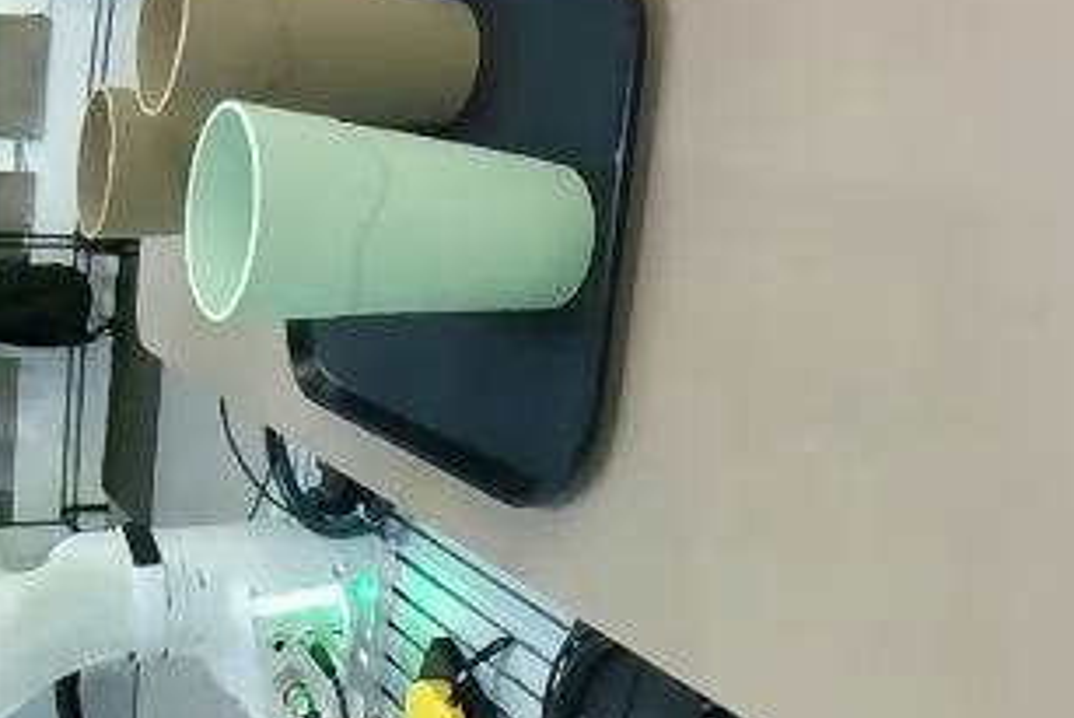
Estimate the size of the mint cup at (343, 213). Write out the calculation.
Actual size ≈ 17.5 cm
Endpoints: (187, 213), (596, 213)
Size in the image = 596 − 187 = 409 px
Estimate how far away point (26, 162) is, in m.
4.163
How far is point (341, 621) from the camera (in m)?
1.052
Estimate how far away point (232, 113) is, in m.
0.480
